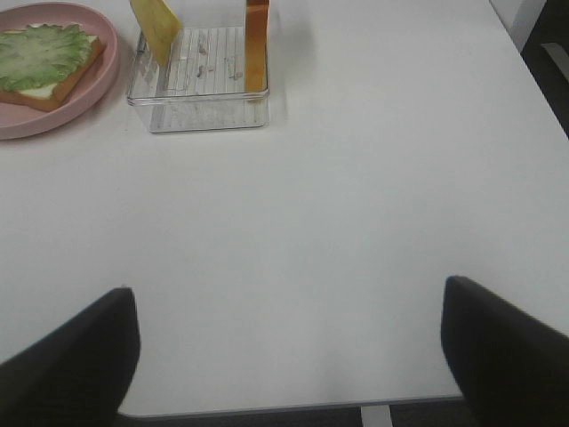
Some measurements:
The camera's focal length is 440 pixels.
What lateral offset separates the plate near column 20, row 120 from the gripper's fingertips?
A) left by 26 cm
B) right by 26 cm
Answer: A)
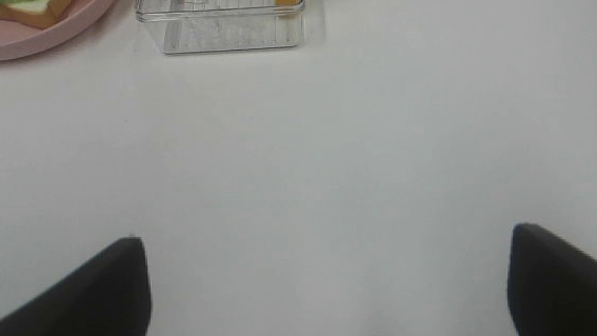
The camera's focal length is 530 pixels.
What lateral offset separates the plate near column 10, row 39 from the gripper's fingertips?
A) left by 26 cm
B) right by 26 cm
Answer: A)
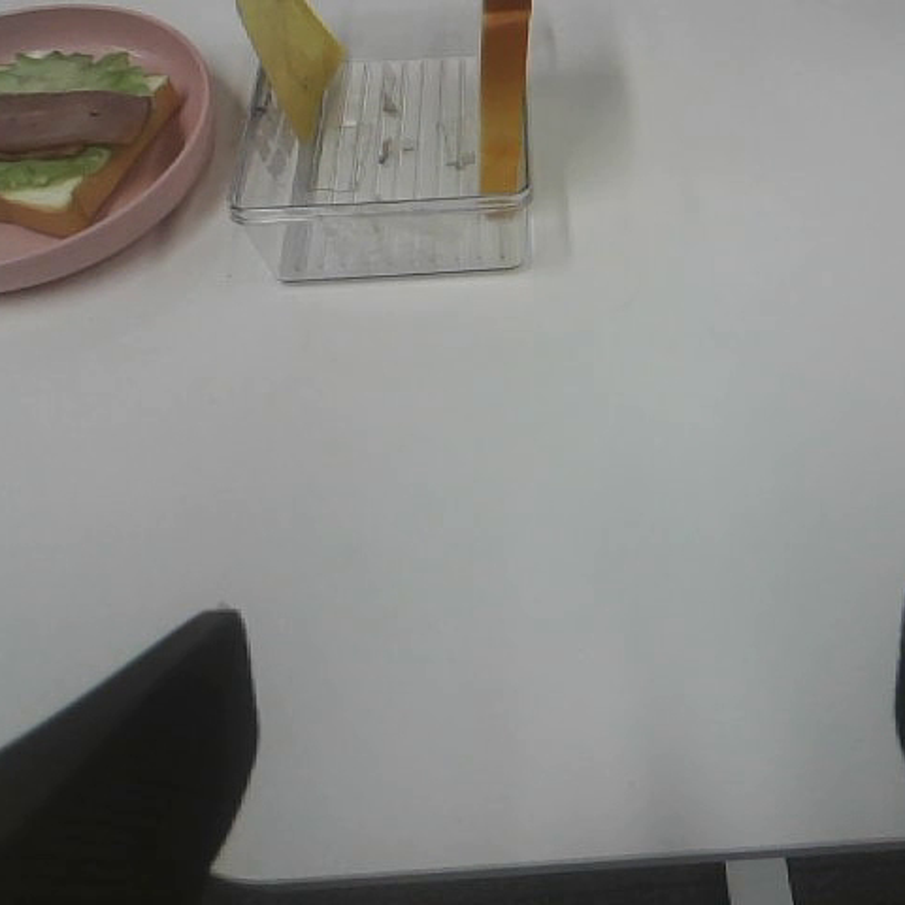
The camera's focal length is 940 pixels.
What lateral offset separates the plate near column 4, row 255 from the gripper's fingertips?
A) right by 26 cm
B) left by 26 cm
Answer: B)
